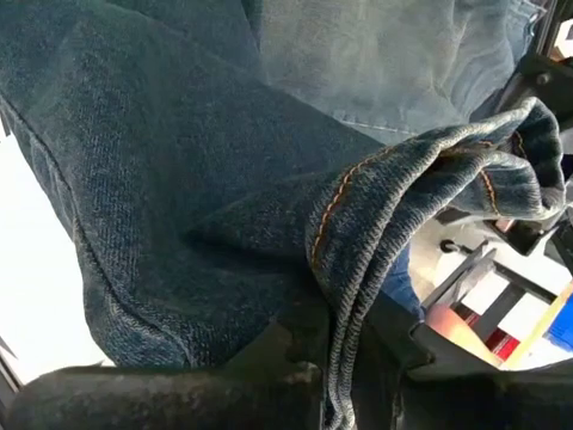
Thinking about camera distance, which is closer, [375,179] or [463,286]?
[375,179]

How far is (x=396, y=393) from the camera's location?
0.056m

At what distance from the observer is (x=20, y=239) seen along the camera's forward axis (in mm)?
270

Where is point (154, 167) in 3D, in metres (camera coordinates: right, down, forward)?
(-0.045, -0.016, 0.132)

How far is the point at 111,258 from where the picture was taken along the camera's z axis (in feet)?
0.371

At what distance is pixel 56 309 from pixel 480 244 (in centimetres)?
253.0

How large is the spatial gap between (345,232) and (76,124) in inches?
4.28

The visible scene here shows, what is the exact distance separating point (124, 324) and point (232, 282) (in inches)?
1.22

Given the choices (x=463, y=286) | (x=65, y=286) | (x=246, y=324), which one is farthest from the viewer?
(x=463, y=286)

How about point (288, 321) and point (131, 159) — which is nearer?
point (288, 321)

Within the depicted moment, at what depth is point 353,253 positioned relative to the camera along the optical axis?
0.084 metres

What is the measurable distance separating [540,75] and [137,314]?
0.705 ft

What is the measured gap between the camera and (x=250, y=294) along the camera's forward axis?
102mm

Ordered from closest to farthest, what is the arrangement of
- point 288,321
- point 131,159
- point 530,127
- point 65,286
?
1. point 288,321
2. point 131,159
3. point 530,127
4. point 65,286

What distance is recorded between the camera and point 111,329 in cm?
10.6

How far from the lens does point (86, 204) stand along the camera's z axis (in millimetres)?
122

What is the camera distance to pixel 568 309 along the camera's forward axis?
71.25 inches

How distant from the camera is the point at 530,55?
19.6 cm

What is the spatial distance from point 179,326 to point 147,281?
0.063 feet

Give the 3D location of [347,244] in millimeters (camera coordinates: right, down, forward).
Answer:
(13, 6, 85)

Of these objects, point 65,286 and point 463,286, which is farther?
point 463,286

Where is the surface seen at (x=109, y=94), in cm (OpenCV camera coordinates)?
(-6.6, -4.5, 14.3)

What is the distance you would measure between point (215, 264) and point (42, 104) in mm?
103
